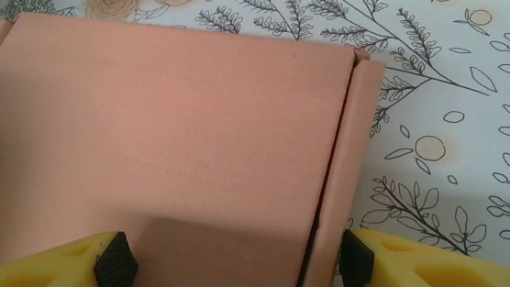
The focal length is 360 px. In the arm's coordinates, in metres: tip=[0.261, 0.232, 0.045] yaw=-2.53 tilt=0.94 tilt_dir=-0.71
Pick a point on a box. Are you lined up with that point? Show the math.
Box: pixel (213, 146)
Spot straight below the gripper: (235, 248)
Offset right in the image: about -0.004 m
Offset up in the image: about 0.026 m
Image right, in the arm's axes = (cos(yaw), sin(yaw)) = (cos(-2.53), sin(-2.53)) = (-0.819, -0.574)
Image up, in the arm's axes = (-sin(yaw), cos(yaw)) = (0.574, -0.819)
Move = offset right * image right + offset up * image up = -0.004 * (-0.819, -0.574) + 0.026 * (0.574, -0.819) = (0.018, -0.019) m
Goal = tip + move = (0.261, 0.232) + (0.018, -0.019) = (0.279, 0.213) m
Distance to move = sqrt(0.018^2 + (-0.019)^2) = 0.026 m
Lined up (within 0.02 m)? 0.026 >= 0.02, so no
